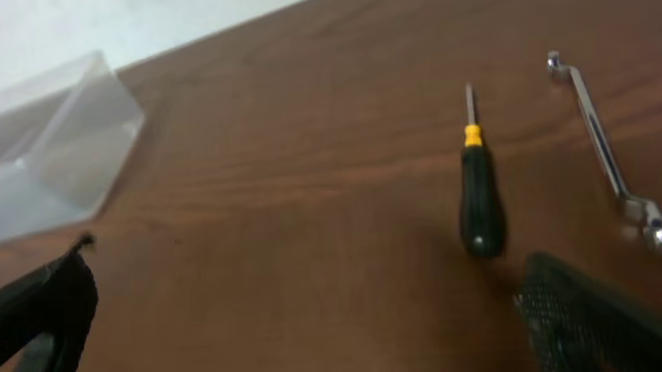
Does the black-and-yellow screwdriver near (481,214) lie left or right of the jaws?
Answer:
right
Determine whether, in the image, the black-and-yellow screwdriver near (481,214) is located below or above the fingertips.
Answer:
The black-and-yellow screwdriver near (481,214) appears above the fingertips in the image.
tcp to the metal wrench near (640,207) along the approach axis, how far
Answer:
Still 12.1 cm.
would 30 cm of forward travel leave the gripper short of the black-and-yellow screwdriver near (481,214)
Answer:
no
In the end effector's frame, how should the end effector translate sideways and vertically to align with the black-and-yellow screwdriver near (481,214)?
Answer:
Aligning the claw with the black-and-yellow screwdriver near (481,214) in the end effector's frame takes 10.0 cm right and 7.7 cm down.
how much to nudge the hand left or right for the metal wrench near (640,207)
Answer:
17.5 cm right to line up with the metal wrench near (640,207).
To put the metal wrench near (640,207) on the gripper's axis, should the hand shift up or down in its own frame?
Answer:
To aim directly at the metal wrench near (640,207), the end effector must shift, in its own frame, down.
